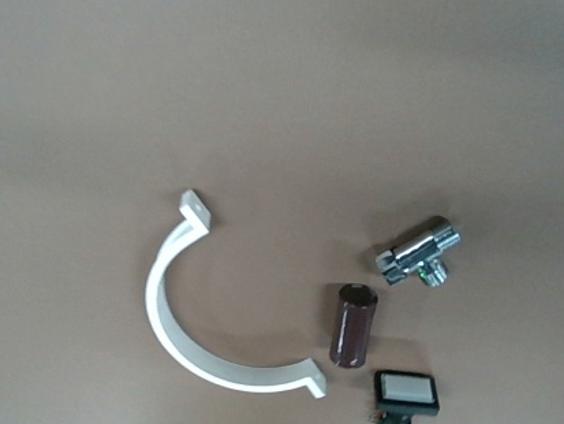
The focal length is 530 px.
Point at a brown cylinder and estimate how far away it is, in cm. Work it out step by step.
Location: (357, 298)
Endpoints: (347, 366), (360, 284)
Size in pixels = sqrt((360 - 347)^2 + (366 - 284)^2) = 83 px
Real size: about 6.5 cm
Distance = focal length * real size / size in pixels = 530 * 6.5 / 83 = 41.5 cm
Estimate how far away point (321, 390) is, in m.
0.43
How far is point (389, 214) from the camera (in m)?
0.37
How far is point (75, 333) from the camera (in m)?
0.45
